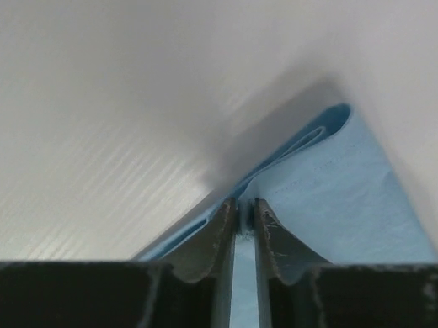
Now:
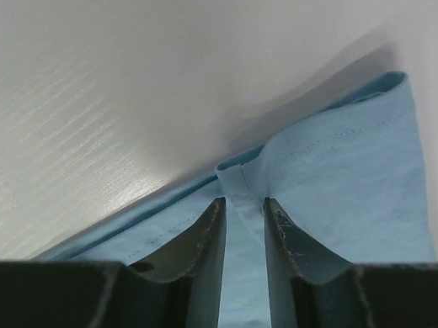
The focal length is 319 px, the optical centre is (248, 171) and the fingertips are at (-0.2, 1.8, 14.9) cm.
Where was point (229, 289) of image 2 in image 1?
[243, 318]
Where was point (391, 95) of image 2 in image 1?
[349, 124]
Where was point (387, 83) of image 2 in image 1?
[331, 117]
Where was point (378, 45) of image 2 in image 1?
[319, 73]
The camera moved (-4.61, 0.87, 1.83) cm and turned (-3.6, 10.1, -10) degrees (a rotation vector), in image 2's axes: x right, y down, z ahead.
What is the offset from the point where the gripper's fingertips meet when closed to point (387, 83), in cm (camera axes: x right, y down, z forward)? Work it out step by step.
In image 1: (331, 117)
Lens distortion: small
With the camera's turn undone = (331, 117) rotated by (3.6, -10.1, 10) degrees = (283, 108)
Disparity in x = 283 - 387 = -104 px
Pixels from centre = 283 - 248 = 35 px
Depth = (focal length · move right - pixels from centre · move ahead) / disparity = (319 · (-4.61) - 35 · 1.83) / (-104) = (-1470.59 - 64.05) / (-104) = -1534.64 / (-104) = 14.8 cm
Right of the camera = (x - centre x) · depth / focal length = (387 - 248) · 14.8 / 319 = 6.4 cm
Down from the camera = (y - centre y) · depth / focal length = (83 - 171) · 14.8 / 319 = -4.1 cm
From the fingertips = (right, down, depth) - fingertips = (6.4, -4.1, 14.8) - (-0.2, 1.8, 14.9) = (6.6, -5.9, -0.1) cm
Is that point where the fingertips would close? no
